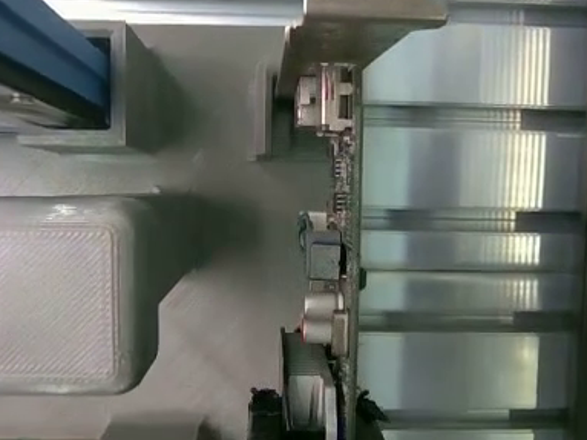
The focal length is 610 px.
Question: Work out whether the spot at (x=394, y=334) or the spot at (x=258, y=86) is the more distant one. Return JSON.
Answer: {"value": "spot at (x=394, y=334)"}

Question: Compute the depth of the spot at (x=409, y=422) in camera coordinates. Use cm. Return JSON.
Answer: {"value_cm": 23.8}

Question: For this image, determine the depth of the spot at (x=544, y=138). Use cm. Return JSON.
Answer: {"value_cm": 23.4}

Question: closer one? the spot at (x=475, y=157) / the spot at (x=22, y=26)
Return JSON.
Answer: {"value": "spot at (x=22, y=26)"}

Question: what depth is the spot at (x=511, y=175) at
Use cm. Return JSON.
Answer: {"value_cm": 23.5}

